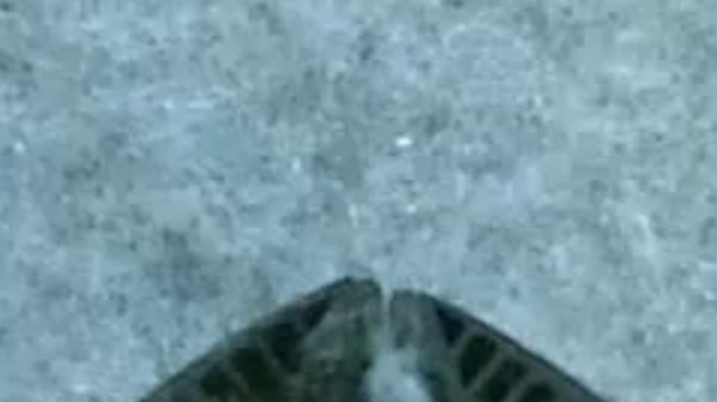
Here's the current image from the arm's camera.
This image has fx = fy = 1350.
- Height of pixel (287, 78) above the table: 0 millimeters
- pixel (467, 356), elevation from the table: 17 millimeters
